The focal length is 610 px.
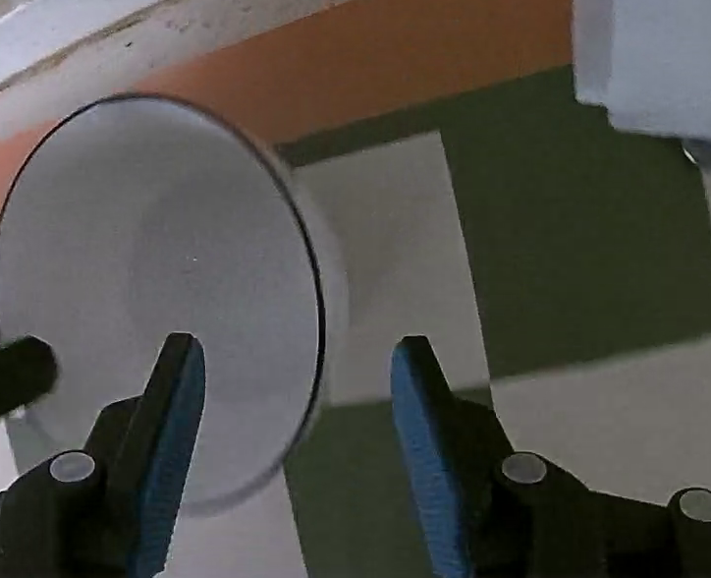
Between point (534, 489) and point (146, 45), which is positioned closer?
point (534, 489)

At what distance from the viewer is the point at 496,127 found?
0.537ft

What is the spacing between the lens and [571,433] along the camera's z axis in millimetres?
167

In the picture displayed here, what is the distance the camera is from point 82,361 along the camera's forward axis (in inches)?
6.62

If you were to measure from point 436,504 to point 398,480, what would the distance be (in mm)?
105

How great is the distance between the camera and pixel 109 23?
0.19 meters

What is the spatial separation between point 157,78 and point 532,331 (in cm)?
15.0

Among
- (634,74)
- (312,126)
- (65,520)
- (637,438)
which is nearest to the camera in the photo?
(65,520)

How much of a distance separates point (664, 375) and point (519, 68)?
9.6 cm

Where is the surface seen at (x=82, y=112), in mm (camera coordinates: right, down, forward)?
(-71, -45, 143)

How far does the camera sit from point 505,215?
0.17 meters

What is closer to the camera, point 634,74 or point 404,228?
point 634,74

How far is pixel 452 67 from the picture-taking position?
0.542 ft

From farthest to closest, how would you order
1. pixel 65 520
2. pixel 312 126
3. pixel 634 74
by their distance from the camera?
pixel 312 126
pixel 634 74
pixel 65 520

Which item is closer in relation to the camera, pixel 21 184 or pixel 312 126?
pixel 21 184

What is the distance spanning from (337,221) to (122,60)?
4.04 inches

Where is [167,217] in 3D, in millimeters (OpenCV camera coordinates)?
(-50, -18, 156)

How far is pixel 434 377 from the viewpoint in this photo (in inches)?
4.05

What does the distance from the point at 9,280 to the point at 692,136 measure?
195 mm

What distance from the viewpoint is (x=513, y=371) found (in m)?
0.17

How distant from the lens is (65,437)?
169mm

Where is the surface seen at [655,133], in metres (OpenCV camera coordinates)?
(0.079, -0.037, 0.142)

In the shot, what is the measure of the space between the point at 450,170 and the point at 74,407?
131 mm
